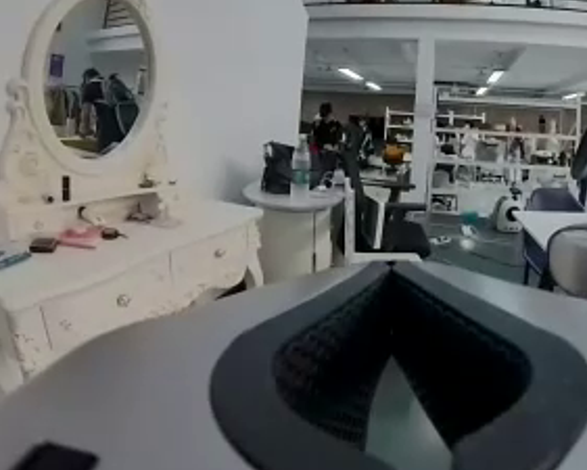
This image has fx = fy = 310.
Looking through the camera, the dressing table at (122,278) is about 837 millimetres away.
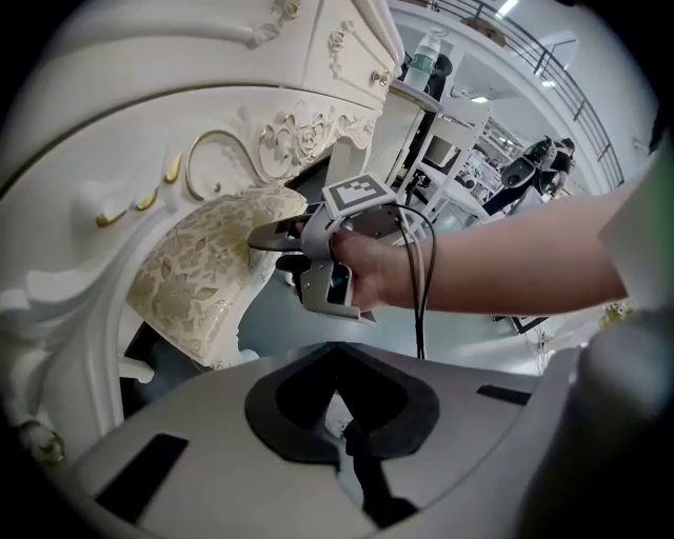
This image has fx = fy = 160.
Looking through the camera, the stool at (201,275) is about 165 millimetres away.
